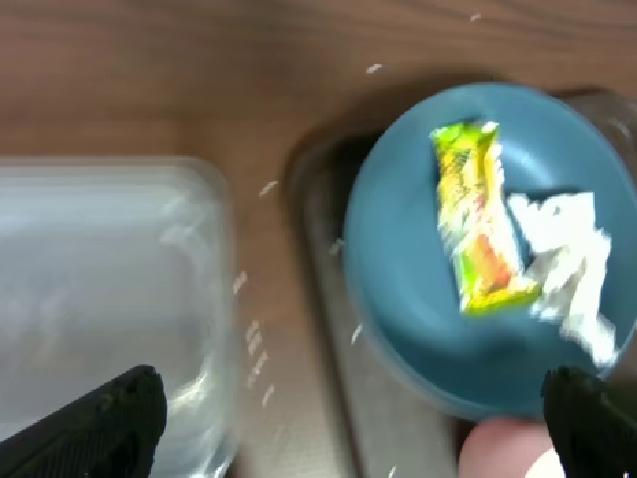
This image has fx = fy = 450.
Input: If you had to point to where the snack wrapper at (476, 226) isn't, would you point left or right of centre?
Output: Left.
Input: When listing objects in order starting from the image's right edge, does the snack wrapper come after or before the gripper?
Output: Before.
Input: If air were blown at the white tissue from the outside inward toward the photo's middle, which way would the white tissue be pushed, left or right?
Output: Left.
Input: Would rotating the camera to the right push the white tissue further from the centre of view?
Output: No.
